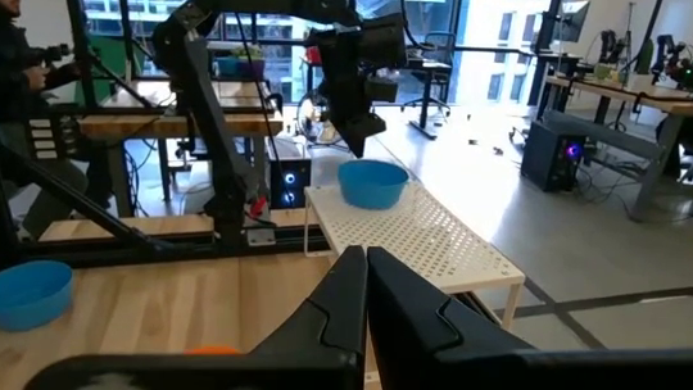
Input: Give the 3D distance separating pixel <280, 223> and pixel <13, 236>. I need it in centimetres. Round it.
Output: about 46 cm
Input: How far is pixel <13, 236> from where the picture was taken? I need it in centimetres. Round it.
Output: about 65 cm
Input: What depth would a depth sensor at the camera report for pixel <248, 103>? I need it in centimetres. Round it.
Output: about 193 cm
